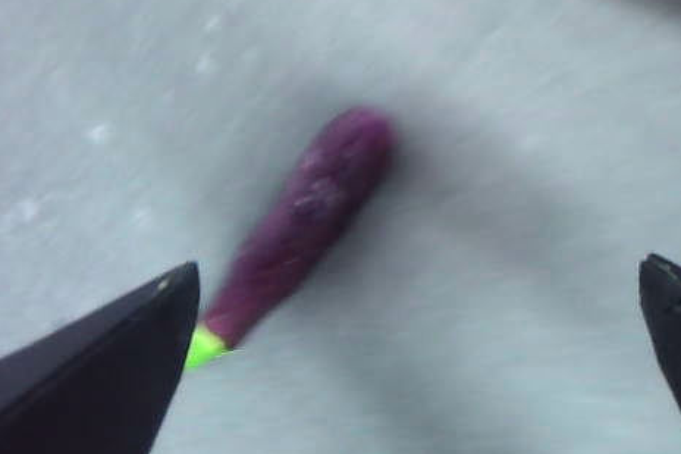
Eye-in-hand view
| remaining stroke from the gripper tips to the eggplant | 19.5 centimetres |
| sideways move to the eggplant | left by 6.3 centimetres |
